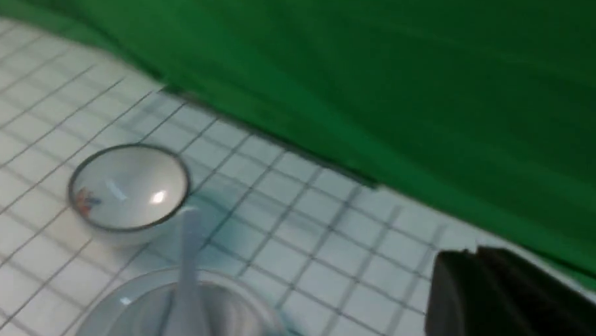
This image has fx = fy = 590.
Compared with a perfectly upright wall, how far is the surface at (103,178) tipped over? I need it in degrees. about 46 deg
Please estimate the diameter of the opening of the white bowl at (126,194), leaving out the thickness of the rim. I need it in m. about 0.101 m
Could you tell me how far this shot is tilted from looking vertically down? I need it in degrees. about 44 deg
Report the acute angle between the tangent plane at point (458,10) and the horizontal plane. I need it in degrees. about 88 deg
